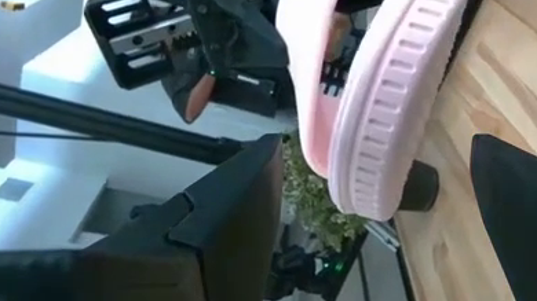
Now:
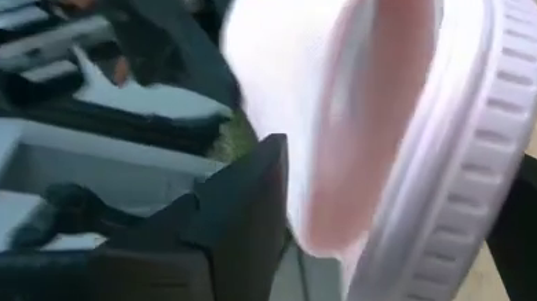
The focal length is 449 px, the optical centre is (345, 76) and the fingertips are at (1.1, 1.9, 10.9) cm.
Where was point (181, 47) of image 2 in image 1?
[243, 25]
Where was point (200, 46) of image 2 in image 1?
[258, 22]
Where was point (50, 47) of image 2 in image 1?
[149, 35]
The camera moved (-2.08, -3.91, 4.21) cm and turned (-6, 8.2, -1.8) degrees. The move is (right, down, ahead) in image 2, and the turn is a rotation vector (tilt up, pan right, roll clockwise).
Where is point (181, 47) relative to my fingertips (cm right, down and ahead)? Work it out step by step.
Same point in image 1: (243, 25)
Lens distortion: small
Corrected for the turn = (243, 25) rotated by (6, -8.2, 1.8) degrees = (173, -31)
Disparity in y = -31 - 47 = -78 px
Pixels from centre = -31 - 76 = -107 px
Depth = (focal length · move down - pixels from centre · move ahead) / disparity = (449 · (-3.91) - (-107) · 4.21) / (-78) = (-1755.59 - (-450.47)) / (-78) = -1305.12 / (-78) = 16.7 cm
Right of the camera = (x - centre x) · depth / focal length = (181 - 345) · 16.7 / 449 = -6.1 cm
Down from the camera = (y - centre y) · depth / focal length = (47 - 76) · 16.7 / 449 = -1.1 cm
Offset = (right, down, depth) - fingertips = (-6.1, -1.1, 16.7) - (1.1, 1.9, 10.9) = (-7.2, -3.0, 5.8) cm
Is that point where the fingertips would close? no
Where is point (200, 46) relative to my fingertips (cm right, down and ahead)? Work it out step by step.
Same point in image 1: (258, 22)
Lens distortion: small
Corrected for the turn = (258, 22) rotated by (6, -8.2, 1.8) degrees = (189, -34)
Disparity in y = -34 - 46 = -80 px
Pixels from centre = -34 - 76 = -110 px
Depth = (focal length · move down - pixels from centre · move ahead) / disparity = (449 · (-3.91) - (-110) · 4.21) / (-80) = (-1755.59 - (-463.1)) / (-80) = -1292.49 / (-80) = 16.2 cm
Right of the camera = (x - centre x) · depth / focal length = (200 - 345) · 16.2 / 449 = -5.2 cm
Down from the camera = (y - centre y) · depth / focal length = (46 - 76) · 16.2 / 449 = -1.1 cm
Offset = (right, down, depth) - fingertips = (-5.2, -1.1, 16.2) - (1.1, 1.9, 10.9) = (-6.3, -3.0, 5.3) cm
Is that point where the fingertips would close? no
